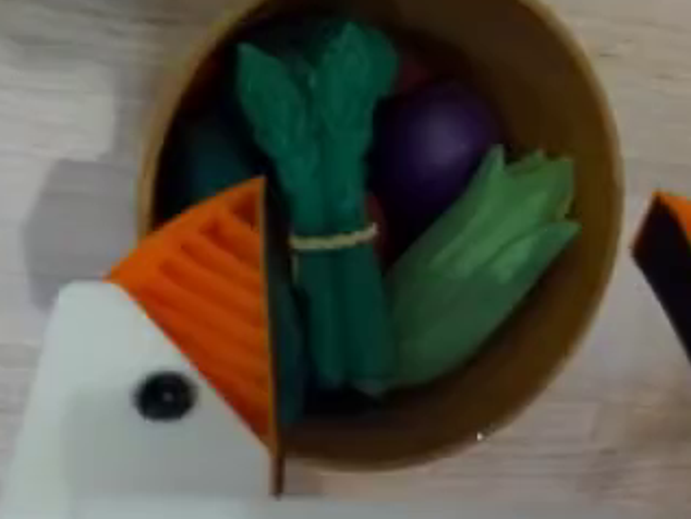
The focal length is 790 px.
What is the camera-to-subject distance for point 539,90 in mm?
243

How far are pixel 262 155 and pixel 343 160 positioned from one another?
0.023 m

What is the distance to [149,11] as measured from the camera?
0.929 ft

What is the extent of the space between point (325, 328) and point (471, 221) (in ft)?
0.183

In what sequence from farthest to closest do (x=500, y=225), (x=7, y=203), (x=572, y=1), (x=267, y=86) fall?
(x=572, y=1) → (x=7, y=203) → (x=500, y=225) → (x=267, y=86)

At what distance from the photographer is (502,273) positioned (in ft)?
0.787

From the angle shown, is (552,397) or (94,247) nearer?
(94,247)

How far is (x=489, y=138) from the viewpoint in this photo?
25.2 centimetres

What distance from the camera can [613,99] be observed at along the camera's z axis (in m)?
0.356

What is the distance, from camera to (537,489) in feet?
1.171

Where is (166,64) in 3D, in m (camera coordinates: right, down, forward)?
(-0.066, -0.072, 0.286)

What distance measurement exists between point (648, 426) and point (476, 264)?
0.180 metres

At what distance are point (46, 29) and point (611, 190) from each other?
0.641 ft

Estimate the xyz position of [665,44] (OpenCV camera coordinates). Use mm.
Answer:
(140, -95, 363)

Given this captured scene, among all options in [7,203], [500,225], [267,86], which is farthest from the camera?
[7,203]

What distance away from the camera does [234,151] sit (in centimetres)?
22.1

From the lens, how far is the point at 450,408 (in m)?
0.249

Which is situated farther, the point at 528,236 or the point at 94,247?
the point at 94,247

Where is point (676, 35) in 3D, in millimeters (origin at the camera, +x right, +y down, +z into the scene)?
(145, -99, 364)

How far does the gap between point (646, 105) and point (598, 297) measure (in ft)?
0.497

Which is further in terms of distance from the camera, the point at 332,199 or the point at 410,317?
the point at 410,317

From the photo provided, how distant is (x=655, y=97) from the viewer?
363 millimetres
